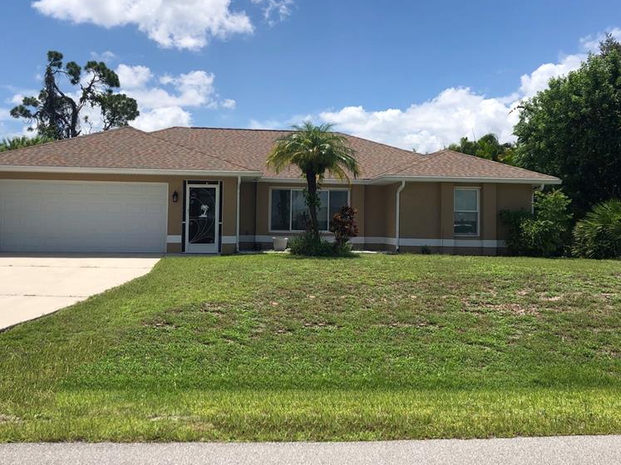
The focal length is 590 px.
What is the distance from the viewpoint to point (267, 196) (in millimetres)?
20738

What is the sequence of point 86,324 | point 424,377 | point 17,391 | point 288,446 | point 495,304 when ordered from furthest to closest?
point 495,304, point 86,324, point 424,377, point 17,391, point 288,446

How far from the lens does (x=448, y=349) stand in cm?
826

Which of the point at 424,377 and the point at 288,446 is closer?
the point at 288,446

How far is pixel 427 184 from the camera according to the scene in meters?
19.9

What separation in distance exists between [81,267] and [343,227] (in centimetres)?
728

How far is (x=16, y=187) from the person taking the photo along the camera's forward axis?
1769 cm

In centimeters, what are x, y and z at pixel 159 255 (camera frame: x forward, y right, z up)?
(1750, -453, -68)

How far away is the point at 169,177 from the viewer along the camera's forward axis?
1799cm

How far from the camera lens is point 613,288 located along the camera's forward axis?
11.5 m

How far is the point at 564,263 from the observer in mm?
15124

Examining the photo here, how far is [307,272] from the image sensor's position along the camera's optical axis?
12446mm

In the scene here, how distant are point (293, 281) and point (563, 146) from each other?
1738cm

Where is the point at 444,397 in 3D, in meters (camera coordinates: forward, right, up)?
(6.55, 1.46, -1.80)

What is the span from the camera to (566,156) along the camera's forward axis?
24485 mm

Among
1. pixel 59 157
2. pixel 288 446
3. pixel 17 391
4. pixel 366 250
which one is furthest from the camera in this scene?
pixel 366 250

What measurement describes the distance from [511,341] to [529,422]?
3187mm

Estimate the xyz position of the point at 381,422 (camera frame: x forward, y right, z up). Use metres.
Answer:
(5.48, 0.65, -1.73)

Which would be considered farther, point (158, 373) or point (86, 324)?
point (86, 324)

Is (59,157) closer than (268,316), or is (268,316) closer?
(268,316)

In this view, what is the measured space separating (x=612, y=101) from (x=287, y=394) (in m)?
21.9

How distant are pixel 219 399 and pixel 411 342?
331cm

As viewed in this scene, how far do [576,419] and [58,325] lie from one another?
22.3 feet
